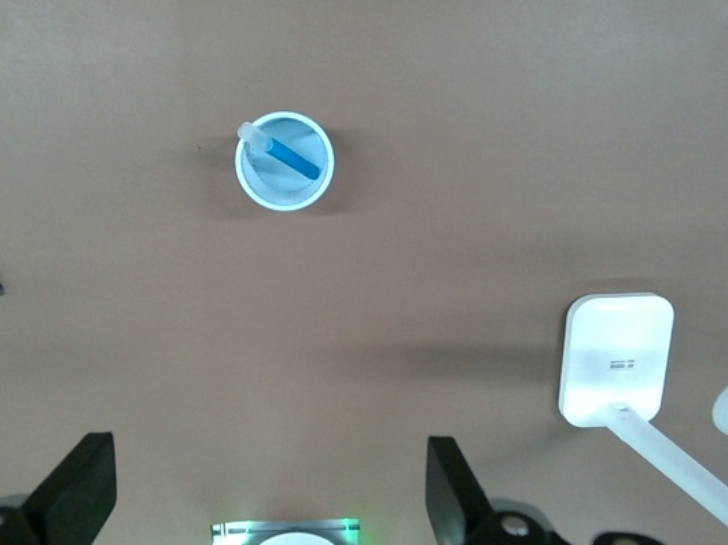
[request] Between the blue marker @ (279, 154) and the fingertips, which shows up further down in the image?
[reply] the fingertips
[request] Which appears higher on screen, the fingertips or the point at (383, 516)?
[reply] the fingertips
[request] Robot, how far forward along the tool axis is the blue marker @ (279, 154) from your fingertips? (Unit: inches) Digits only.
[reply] 14.3
